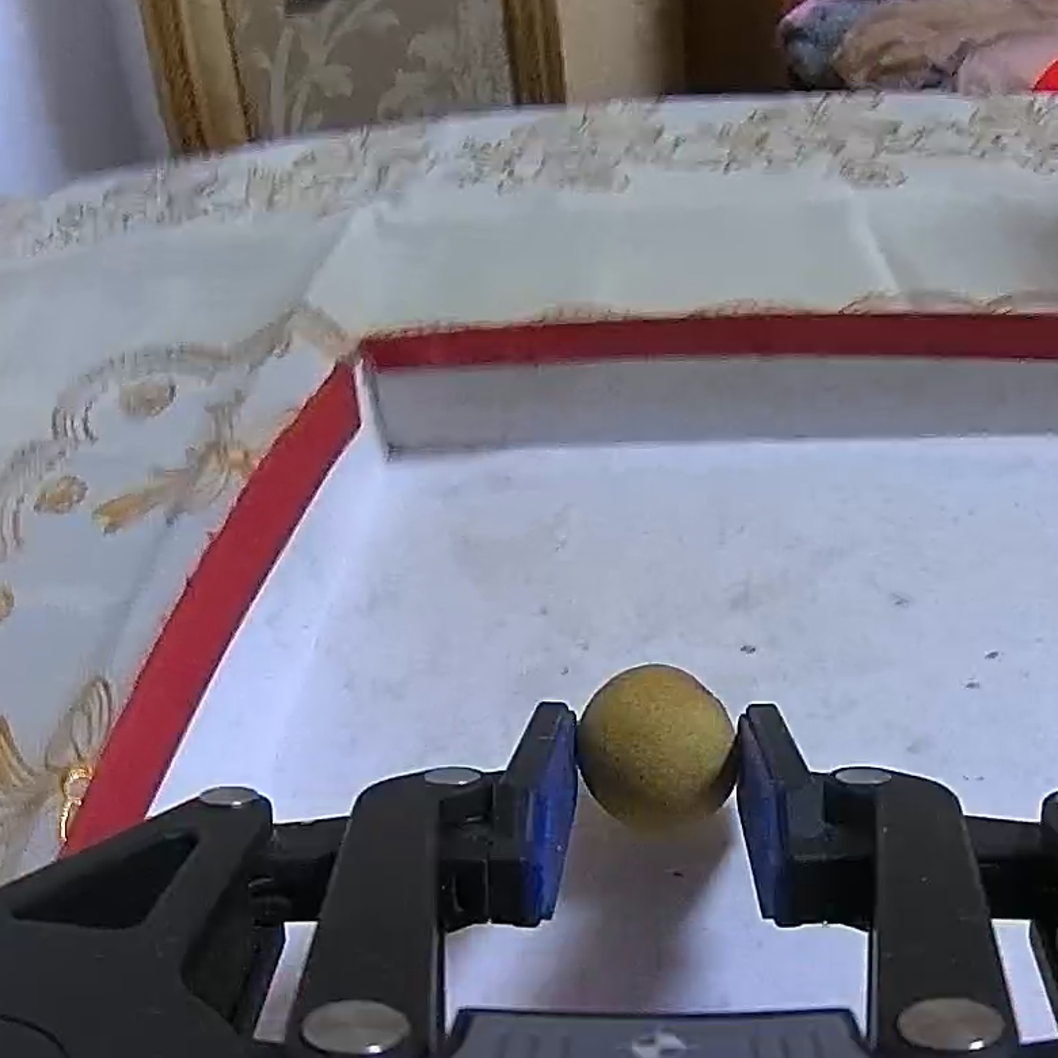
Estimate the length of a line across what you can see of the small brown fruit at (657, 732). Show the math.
Actual size ~ 2.4 cm
Endpoints: (657, 665), (657, 828)
Apparent size = 828 - 665 = 163 px
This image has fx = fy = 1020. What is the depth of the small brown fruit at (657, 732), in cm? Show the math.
Distance = focal length * actual size / apparent size = 1020 * 2.4 / 163 = 15.0 cm
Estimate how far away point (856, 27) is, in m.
0.987
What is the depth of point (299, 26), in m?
0.764
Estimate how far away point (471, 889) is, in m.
0.097
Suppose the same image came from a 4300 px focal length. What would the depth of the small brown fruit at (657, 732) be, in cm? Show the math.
Distance = focal length * actual size / apparent size = 4300 * 2.4 / 163 = 63.3 cm
